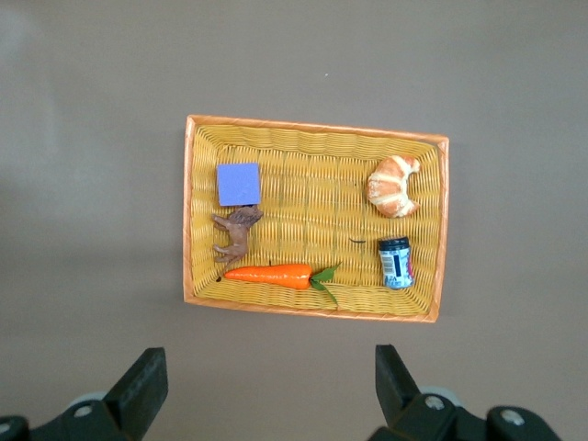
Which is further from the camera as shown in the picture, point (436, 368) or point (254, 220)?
point (436, 368)

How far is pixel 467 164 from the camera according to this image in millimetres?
593

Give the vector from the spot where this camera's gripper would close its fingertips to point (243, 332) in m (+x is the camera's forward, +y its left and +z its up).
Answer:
(0.439, 0.078, -0.127)

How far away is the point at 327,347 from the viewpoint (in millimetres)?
604

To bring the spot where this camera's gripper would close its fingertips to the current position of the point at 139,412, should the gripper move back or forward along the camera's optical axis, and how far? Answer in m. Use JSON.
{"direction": "back", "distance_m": 0.042}

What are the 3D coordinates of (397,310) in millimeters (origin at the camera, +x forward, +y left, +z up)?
(557, -159, -138)

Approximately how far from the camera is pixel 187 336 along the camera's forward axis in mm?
603

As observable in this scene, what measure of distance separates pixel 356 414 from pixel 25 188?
68.1 centimetres

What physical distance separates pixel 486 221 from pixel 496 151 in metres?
0.120

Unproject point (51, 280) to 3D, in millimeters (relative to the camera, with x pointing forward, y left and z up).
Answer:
(598, 414, -100)

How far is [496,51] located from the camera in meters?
0.585

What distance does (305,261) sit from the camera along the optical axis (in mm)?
597

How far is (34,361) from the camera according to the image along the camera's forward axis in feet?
1.974

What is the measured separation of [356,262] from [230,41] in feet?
1.382

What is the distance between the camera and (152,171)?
23.28 inches

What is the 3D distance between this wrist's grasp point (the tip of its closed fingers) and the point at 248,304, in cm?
38.5

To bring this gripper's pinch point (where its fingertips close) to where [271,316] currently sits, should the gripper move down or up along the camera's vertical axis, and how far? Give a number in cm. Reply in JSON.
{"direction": "down", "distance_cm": 10.0}

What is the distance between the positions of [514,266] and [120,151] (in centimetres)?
69.3

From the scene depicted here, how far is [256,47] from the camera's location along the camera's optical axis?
58.3 cm

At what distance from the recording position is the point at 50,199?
1.944 feet

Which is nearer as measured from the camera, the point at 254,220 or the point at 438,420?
the point at 438,420

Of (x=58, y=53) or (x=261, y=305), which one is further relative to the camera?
(x=58, y=53)

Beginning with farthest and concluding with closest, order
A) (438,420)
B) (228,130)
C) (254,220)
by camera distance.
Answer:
(254,220) → (228,130) → (438,420)

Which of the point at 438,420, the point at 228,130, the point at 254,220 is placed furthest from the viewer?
the point at 254,220

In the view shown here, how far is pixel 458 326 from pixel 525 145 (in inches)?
12.81

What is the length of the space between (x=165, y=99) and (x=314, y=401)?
1.867 feet

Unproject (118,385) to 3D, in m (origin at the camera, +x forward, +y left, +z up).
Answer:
(0.118, 0.059, -0.055)
